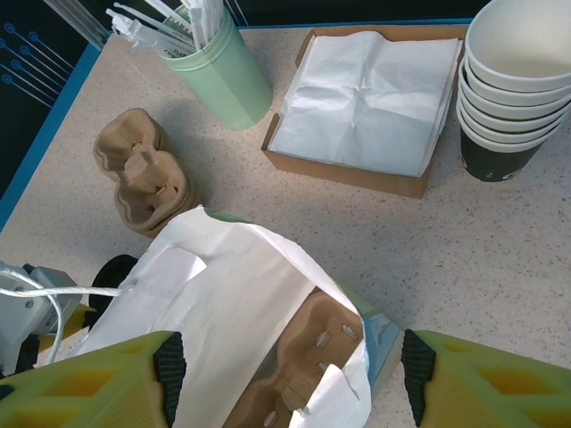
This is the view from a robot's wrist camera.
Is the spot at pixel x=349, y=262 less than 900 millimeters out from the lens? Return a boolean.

true

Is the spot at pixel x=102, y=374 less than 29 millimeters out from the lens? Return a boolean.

false

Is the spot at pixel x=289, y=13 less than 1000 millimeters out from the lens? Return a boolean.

true

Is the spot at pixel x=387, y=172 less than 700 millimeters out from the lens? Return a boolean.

true

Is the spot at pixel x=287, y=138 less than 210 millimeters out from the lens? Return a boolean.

false

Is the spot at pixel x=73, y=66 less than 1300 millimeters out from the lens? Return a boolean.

true

